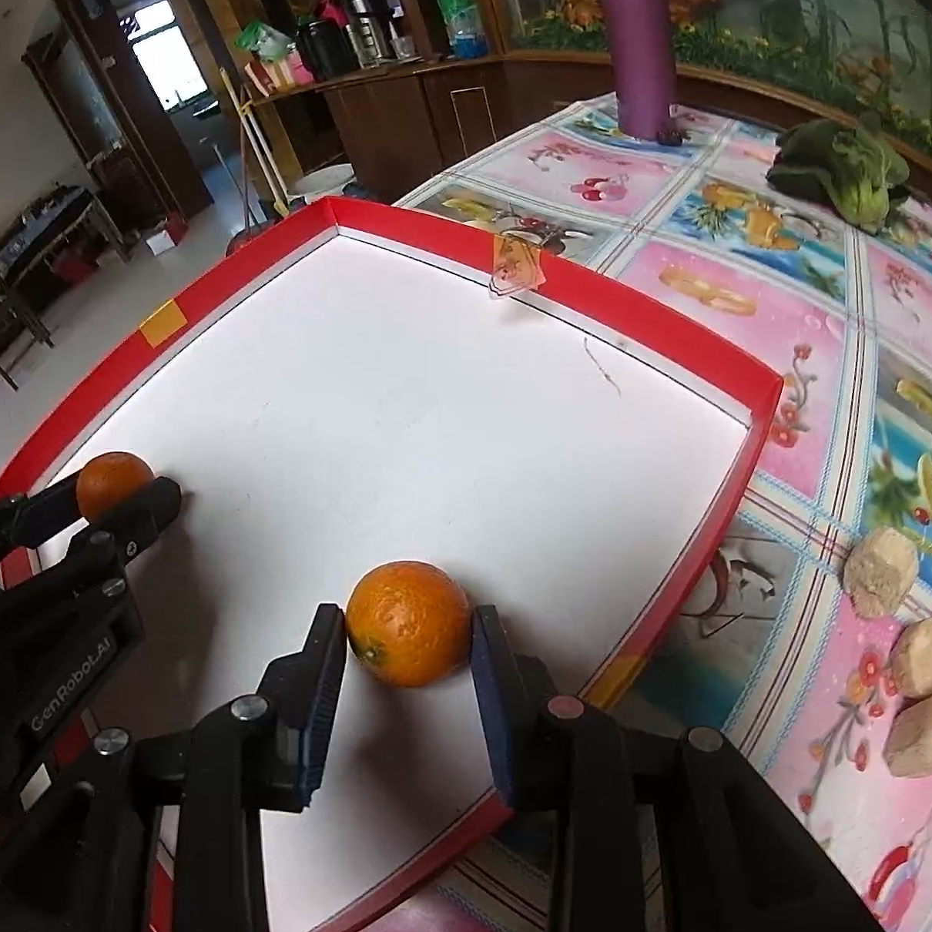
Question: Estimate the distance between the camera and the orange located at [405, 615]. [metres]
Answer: ~0.107 metres

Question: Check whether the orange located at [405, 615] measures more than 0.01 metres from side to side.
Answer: yes

